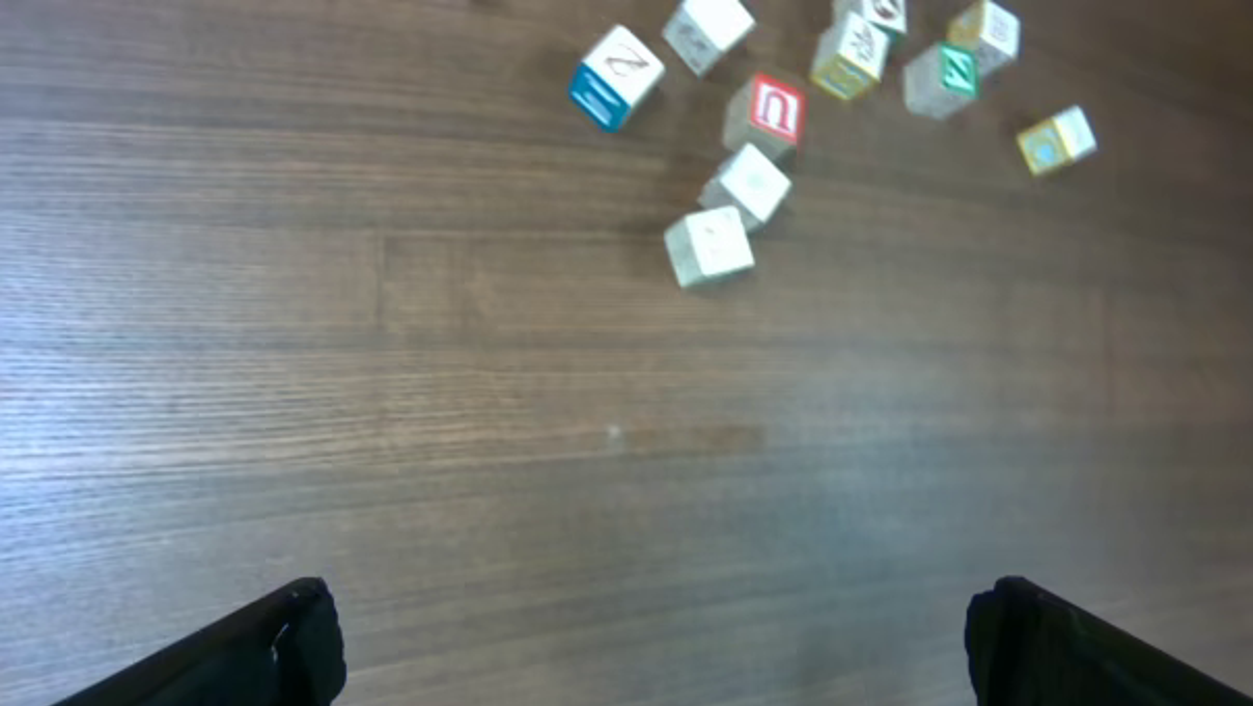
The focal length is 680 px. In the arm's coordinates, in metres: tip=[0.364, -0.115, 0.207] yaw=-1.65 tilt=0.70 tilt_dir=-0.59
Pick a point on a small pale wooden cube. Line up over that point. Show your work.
Small pale wooden cube: at (708, 246)
Where the gripper would land: (474, 517)
Error right in the picture ≈ 0.100 m
Error up in the picture ≈ 0.128 m
Picture right, in the arm's axes = (cos(yaw), sin(yaw)) = (cos(-1.65), sin(-1.65)) = (-0.079, -0.997)
Picture up, in the arm's axes = (-sin(yaw), cos(yaw)) = (0.997, -0.079)
Move = error right × picture right + error up × picture up = 0.100 × (-0.079, -0.997) + 0.128 × (0.997, -0.079) = (0.120, -0.110) m
New position = tip + move = (0.364, -0.115) + (0.120, -0.110) = (0.484, -0.225) m
Length of the move = √(0.120² + (-0.110)²) = 0.163 m
Lined up before moving (within 0.02 m)? 0.163 ≥ 0.02, so no
